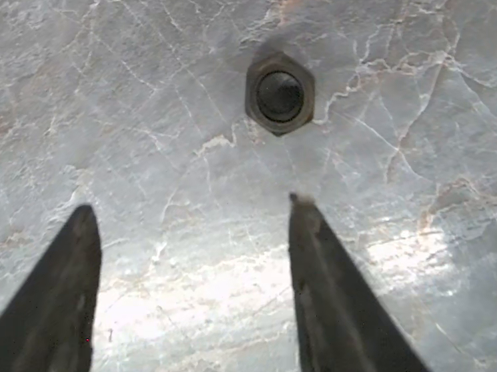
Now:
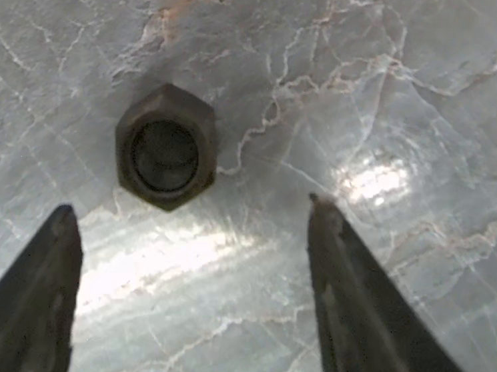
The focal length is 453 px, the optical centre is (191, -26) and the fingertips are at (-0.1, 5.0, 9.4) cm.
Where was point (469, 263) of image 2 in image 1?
[495, 215]
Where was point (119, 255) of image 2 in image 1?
[231, 171]
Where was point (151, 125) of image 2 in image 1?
[272, 73]
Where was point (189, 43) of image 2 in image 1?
[298, 26]
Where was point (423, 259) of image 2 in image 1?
[460, 207]
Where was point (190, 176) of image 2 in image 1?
[295, 114]
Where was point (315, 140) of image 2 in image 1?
[385, 106]
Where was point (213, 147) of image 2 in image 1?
[311, 100]
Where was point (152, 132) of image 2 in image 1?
[272, 79]
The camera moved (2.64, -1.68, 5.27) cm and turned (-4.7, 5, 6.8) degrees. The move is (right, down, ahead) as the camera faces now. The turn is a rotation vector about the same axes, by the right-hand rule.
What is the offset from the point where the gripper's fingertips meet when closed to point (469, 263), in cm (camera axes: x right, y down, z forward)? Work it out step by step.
Same point in image 1: (495, 215)
Lens distortion: small
With the camera's turn undone = (495, 215) rotated by (4.7, -5, -6.8) degrees = (453, 127)
Parallax in y = 127 - 263 = -136 px
Pixels from centre = 127 - (-26) = 153 px
Depth = (focal length * move down - pixels from centre * move ahead) / parallax = (453 * (-1.68) - 153 * 5.27) / (-136) = (-761.04 - 806.31) / (-136) = -1567.35 / (-136) = 11.5 cm
Right of the camera ~ 7.0 cm
Down from the camera ~ 6.9 cm
Offset = (right, down, depth) - fingertips = (7.0, 6.9, 11.5) - (-0.1, 5.0, 9.4) = (7.1, 1.9, 2.1) cm
Between the fingers? no
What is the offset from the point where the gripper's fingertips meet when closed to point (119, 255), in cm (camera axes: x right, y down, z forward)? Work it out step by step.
Same point in image 1: (231, 171)
Lens distortion: small
With the camera's turn undone = (231, 171) rotated by (4.7, -5, -6.8) degrees = (211, 124)
Parallax in y = 124 - 255 = -131 px
Pixels from centre = 124 - (-26) = 150 px
Depth = (focal length * move down - pixels from centre * move ahead) / parallax = (453 * (-1.68) - 150 * 5.27) / (-131) = (-761.04 - 790.5) / (-131) = -1551.54 / (-131) = 11.8 cm
Right of the camera ~ -1.9 cm
Down from the camera ~ 6.9 cm
Offset = (right, down, depth) - fingertips = (-1.9, 6.9, 11.8) - (-0.1, 5.0, 9.4) = (-1.8, 1.9, 2.4) cm
Between the fingers? no
